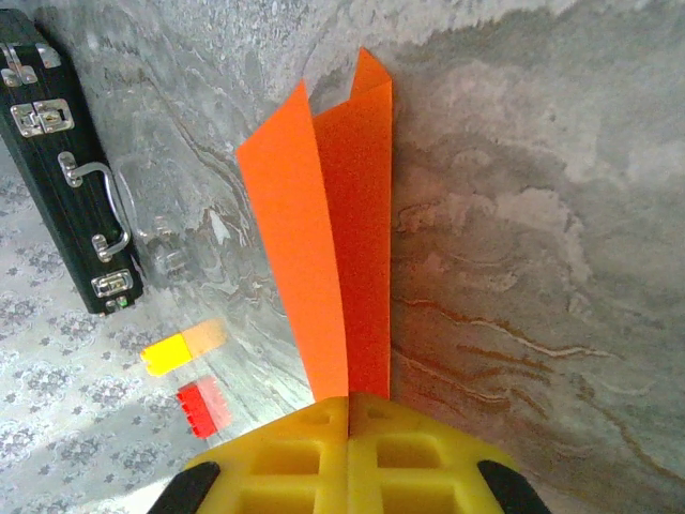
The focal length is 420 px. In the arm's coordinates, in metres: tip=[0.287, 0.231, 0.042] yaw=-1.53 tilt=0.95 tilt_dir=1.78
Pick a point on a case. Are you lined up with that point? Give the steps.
Case: pixel (65, 161)
Going straight down, the gripper lands at: (432, 361)
Error right in the picture ≈ -0.403 m
Error up in the picture ≈ -0.050 m, ignoring height (the point only appears above the landing spot because of the viewpoint)
Picture right, in the arm's axes = (cos(yaw), sin(yaw)) = (cos(-1.53), sin(-1.53)) = (0.041, -0.999)
Picture up, in the arm's axes = (-sin(yaw), cos(yaw)) = (0.999, 0.041)
Move = error right × picture right + error up × picture up = -0.403 × (0.041, -0.999) + (-0.050) × (0.999, 0.041) = (-0.066, 0.401) m
New position = tip + move = (0.287, 0.231) + (-0.066, 0.401) = (0.221, 0.632) m
Length of the move = √((-0.066)² + 0.401²) = 0.406 m
Lined up (within 0.02 m)? 0.406 ≥ 0.02, so no
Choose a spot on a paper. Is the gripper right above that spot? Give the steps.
Paper: pixel (343, 215)
Going straight down, the gripper lands at: (432, 361)
Error right in the picture ≈ -0.026 m
Error up in the picture ≈ 0.034 m
Picture right, in the arm's axes = (cos(yaw), sin(yaw)) = (cos(-1.53), sin(-1.53)) = (0.041, -0.999)
Picture up, in the arm's axes = (-sin(yaw), cos(yaw)) = (0.999, 0.041)
Move = error right × picture right + error up × picture up = -0.026 × (0.041, -0.999) + 0.034 × (0.999, 0.041) = (0.033, 0.027) m
New position = tip + move = (0.287, 0.231) + (0.033, 0.027) = (0.320, 0.258) m
Length of the move = √(0.033² + 0.027²) = 0.043 m
Lined up (within 0.02 m)? 0.043 ≥ 0.02, so no
